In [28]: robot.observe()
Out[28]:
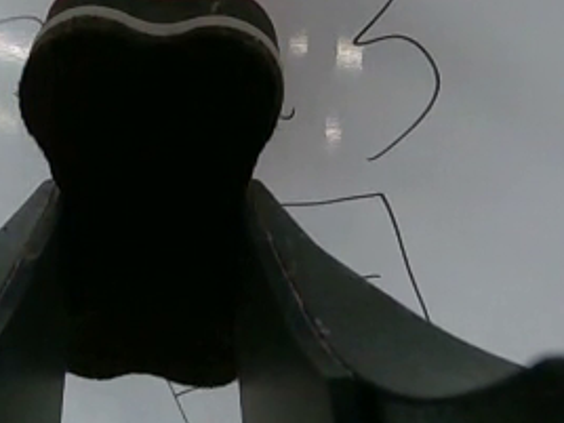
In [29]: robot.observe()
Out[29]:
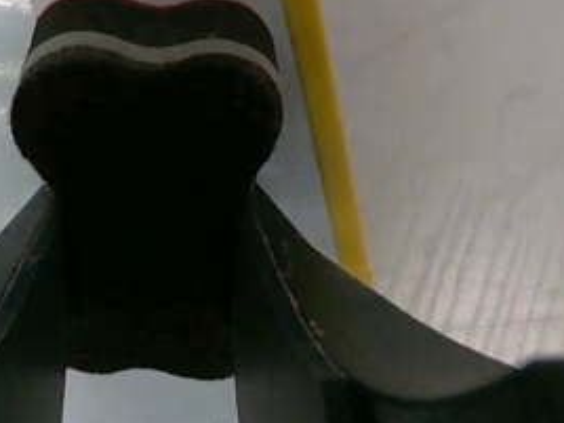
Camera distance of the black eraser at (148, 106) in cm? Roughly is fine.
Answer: It's about 12cm away.
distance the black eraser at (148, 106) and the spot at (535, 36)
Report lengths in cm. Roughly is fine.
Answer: Just about 17cm.
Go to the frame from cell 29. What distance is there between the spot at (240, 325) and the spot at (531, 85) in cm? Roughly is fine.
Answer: ~16cm
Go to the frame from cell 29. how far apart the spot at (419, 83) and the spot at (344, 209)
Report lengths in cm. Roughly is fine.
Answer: My estimate is 4cm.
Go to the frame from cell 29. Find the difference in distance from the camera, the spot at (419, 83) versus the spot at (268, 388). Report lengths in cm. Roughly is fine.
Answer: Approximately 16cm.
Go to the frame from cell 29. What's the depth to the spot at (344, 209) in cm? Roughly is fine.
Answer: Somewhere near 26cm.
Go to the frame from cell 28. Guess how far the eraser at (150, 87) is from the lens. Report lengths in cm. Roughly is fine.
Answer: Its depth is about 12cm.
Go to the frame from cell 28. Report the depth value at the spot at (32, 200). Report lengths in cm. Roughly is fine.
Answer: The depth is 13cm.
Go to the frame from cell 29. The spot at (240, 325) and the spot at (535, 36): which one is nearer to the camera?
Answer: Closer: the spot at (240, 325)
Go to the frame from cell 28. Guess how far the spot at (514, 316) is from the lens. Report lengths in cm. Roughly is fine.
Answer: About 24cm.
